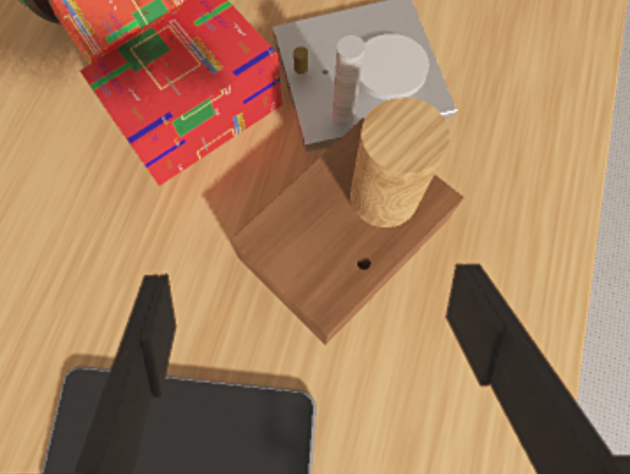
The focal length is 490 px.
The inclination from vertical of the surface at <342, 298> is 90 deg.
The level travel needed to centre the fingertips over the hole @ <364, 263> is 59 mm.
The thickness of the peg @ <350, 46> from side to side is 15 mm.
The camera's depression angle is 71 deg.
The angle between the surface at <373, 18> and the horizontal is 0 deg.
